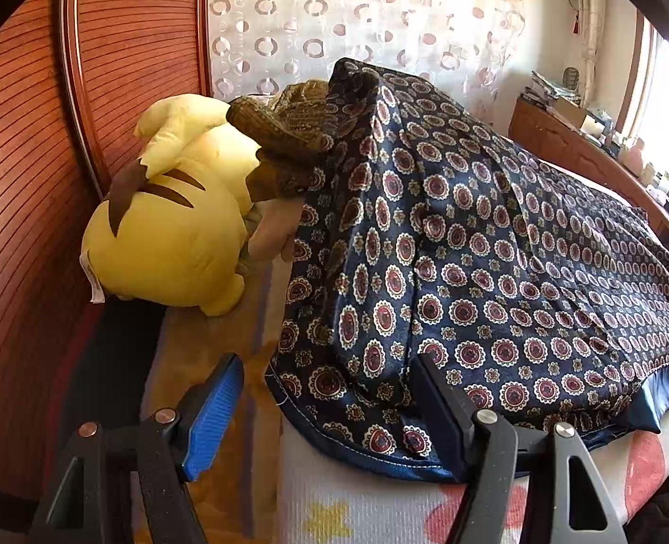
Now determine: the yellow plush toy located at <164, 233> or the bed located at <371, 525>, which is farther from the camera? The yellow plush toy
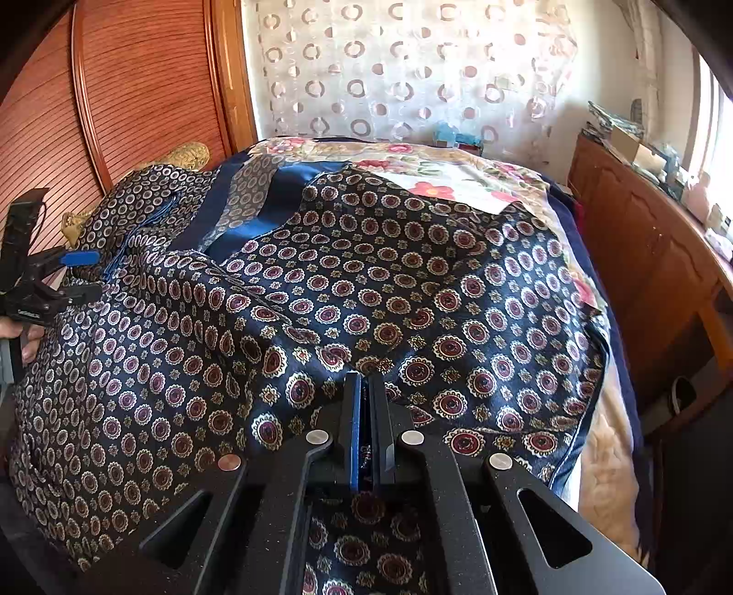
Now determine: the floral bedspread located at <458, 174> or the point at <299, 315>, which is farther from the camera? The floral bedspread located at <458, 174>
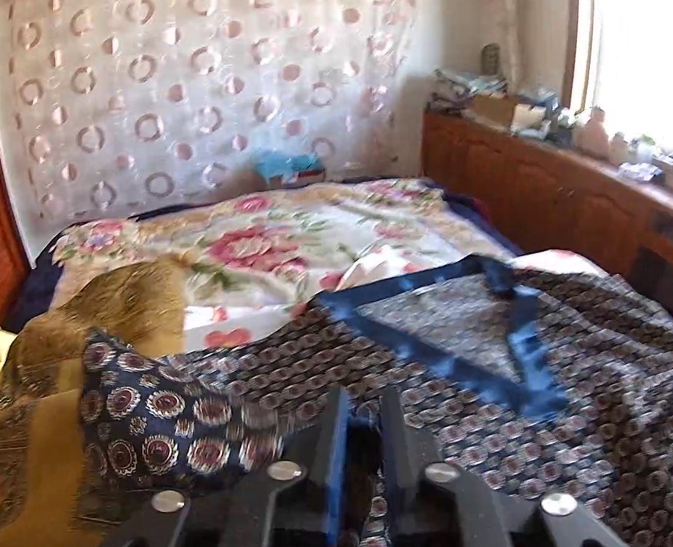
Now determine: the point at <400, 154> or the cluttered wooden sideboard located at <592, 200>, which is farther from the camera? The point at <400, 154>
